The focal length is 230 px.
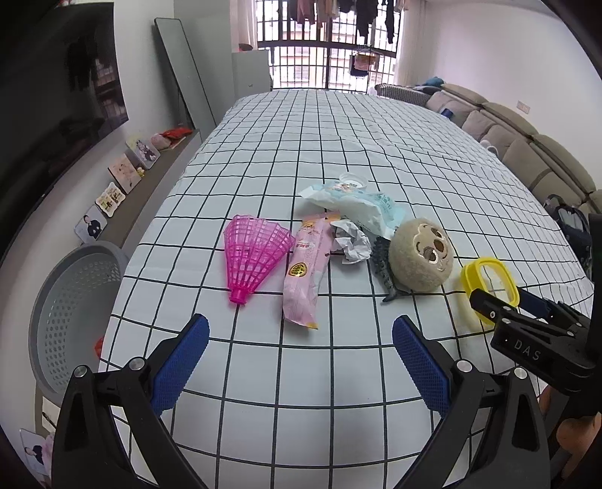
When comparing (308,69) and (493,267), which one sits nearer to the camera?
(493,267)

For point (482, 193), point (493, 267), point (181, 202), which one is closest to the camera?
point (493, 267)

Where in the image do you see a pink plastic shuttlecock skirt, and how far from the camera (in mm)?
(252, 259), 184 mm

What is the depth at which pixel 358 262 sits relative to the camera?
8.54 inches

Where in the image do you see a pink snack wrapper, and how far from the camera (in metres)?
(305, 271), 0.177 metres

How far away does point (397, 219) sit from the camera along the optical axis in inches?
9.39

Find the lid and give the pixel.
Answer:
(489,286)

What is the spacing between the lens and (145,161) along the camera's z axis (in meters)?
1.07

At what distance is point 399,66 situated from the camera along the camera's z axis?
2.54 metres

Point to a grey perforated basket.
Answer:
(71, 312)

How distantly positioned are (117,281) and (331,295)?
15.05 inches

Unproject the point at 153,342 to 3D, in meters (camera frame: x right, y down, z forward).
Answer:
(-0.125, 0.078, 0.156)

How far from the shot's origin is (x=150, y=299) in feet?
0.60

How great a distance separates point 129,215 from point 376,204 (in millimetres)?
1045

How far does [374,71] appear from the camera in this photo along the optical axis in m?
2.78

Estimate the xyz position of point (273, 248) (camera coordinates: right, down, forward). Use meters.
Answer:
(-0.022, -0.002, 0.188)

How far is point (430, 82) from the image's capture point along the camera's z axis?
2.17 m

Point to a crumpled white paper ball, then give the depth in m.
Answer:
(350,241), 0.203 m

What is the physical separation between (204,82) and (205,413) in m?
2.32

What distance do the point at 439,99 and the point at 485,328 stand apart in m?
3.01

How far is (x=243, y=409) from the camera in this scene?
0.13 metres

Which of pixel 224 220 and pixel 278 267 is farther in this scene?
pixel 224 220

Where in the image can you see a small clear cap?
(353, 179)
